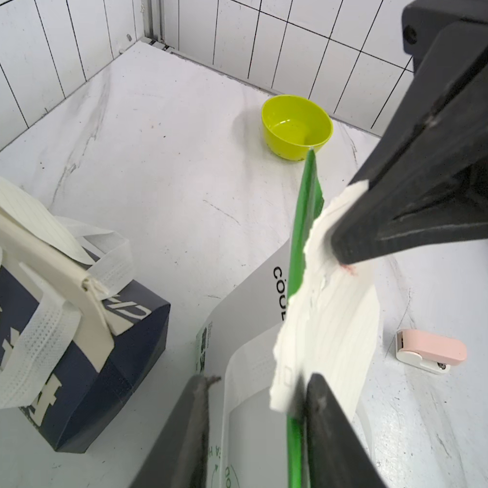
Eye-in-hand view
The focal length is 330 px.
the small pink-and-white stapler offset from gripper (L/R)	19.4cm to the right
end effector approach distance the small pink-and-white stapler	18.1cm
